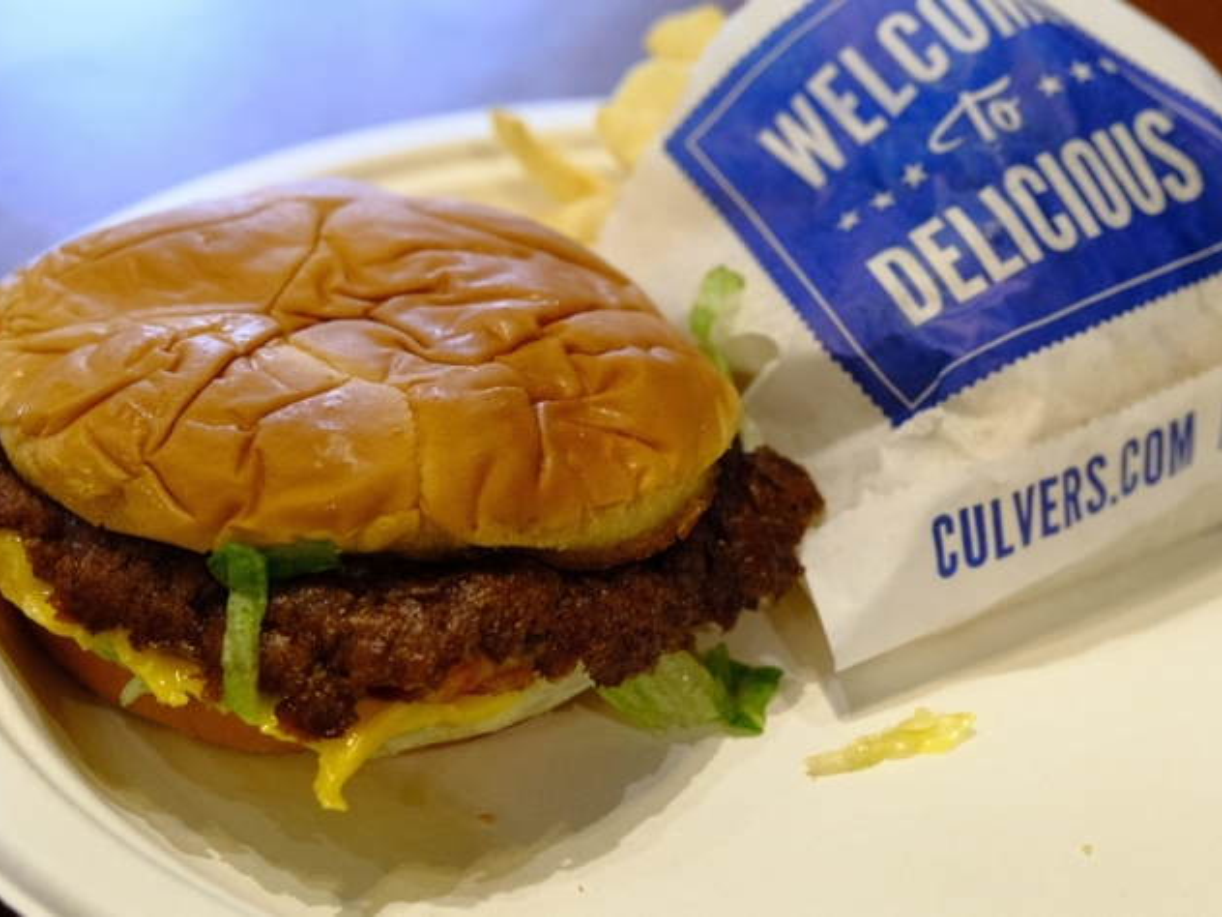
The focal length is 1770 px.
pixel (706,759) camera depth = 10.6 in.
the bottom bun at (263,741) z-depth = 9.9 in.
viewer distance to the shredded lettuce at (252,610) = 9.1 in.
distance camera to the browned beef patty = 9.3 in.
which farther pixel (1058,173) vs pixel (184,513) = Pixel (1058,173).
Euclidean the shredded lettuce at (252,610)–the glossy bun crust at (356,380) = 1.3 in.
